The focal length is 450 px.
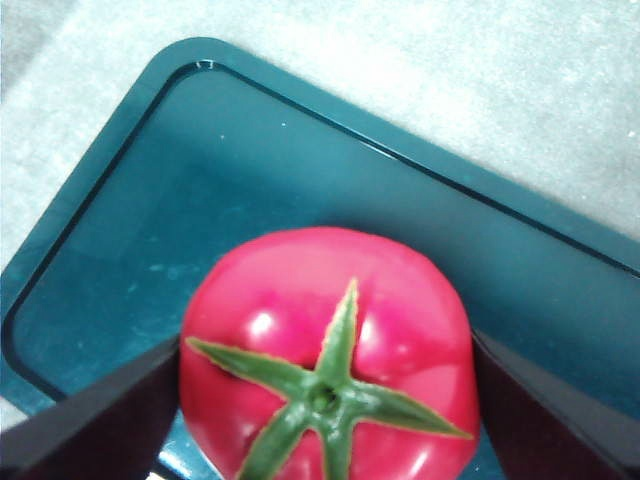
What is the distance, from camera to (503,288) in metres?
0.160

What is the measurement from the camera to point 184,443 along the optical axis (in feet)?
0.518

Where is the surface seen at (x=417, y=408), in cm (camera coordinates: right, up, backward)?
(1.7, -3.3, -8.8)

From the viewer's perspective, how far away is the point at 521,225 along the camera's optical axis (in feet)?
0.541

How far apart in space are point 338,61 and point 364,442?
5.91 inches

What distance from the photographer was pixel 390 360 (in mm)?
91

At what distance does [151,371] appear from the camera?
0.330 ft

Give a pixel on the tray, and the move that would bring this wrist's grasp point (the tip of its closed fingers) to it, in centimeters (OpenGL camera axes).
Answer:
[151, 200], offset (-7.1, 4.5, -5.5)

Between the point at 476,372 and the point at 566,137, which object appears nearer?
the point at 476,372

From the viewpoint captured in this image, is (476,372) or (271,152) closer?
(476,372)

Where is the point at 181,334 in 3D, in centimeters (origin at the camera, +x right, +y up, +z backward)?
(-3.5, -2.3, -10.9)

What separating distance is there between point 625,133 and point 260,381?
165 millimetres

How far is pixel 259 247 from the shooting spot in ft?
0.357

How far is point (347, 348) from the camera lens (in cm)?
9.0

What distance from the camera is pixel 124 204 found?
179 mm

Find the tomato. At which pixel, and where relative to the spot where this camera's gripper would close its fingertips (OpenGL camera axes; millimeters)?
[325, 350], offset (-1, 7, 33)

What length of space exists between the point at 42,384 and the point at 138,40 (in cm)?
14.6

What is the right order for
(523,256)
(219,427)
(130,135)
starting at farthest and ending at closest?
(130,135) > (523,256) > (219,427)

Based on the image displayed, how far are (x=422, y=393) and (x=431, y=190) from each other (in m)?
0.094
